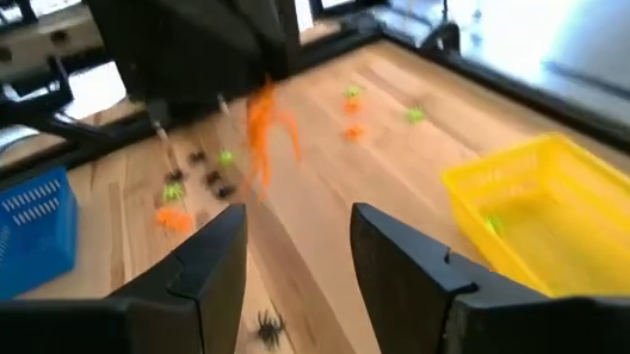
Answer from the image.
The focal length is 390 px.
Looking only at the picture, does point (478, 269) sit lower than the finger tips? yes
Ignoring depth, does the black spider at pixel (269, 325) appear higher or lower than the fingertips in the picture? lower
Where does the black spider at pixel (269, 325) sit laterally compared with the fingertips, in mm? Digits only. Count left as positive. 10
